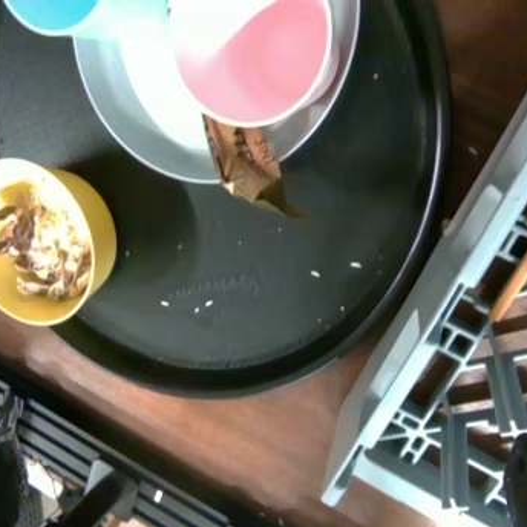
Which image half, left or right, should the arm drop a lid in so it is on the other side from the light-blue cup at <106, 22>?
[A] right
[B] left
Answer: A
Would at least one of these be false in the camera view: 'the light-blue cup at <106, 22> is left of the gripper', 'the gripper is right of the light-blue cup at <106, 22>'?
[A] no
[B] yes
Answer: A
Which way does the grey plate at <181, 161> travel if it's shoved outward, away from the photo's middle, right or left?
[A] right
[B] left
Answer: B
